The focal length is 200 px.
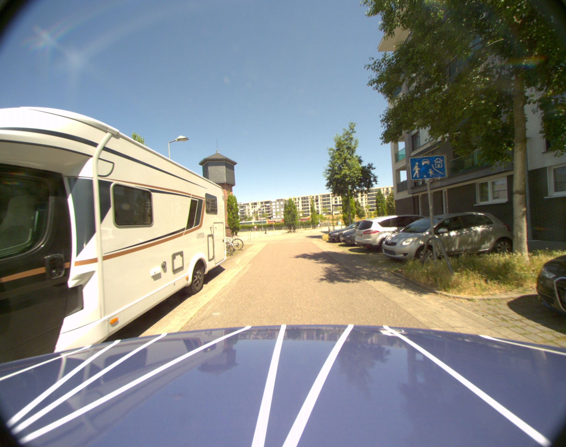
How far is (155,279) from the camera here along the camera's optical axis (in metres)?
3.11

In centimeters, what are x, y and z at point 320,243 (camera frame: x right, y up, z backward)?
(291, -140, -1591)

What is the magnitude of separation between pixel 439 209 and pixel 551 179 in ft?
19.2

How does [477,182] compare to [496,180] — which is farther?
[477,182]

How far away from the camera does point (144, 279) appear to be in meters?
2.88

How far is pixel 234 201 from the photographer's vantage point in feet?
97.0

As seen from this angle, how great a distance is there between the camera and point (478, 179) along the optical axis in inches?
406

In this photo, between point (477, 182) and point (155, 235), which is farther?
point (477, 182)

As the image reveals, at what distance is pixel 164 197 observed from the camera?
3.42 m

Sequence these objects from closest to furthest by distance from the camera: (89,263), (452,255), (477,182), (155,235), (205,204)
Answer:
(89,263)
(155,235)
(205,204)
(452,255)
(477,182)

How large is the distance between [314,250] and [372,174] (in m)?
9.13

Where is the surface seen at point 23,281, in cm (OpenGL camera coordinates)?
(-215, -46, -163)

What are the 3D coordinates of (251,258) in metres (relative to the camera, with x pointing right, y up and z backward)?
(-1.60, -1.62, -9.86)

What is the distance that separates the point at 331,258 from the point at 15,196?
29.3ft

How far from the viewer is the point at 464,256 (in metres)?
6.12

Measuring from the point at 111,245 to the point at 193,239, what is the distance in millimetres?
2089

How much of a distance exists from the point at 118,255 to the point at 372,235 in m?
8.68

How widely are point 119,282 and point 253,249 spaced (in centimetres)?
1101

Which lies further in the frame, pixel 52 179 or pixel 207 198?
pixel 207 198

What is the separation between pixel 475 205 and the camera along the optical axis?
36.6ft

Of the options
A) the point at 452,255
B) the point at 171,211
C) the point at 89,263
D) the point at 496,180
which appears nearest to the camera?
the point at 89,263

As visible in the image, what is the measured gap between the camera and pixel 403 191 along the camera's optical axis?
1801 cm

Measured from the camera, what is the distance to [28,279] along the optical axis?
1.68 metres
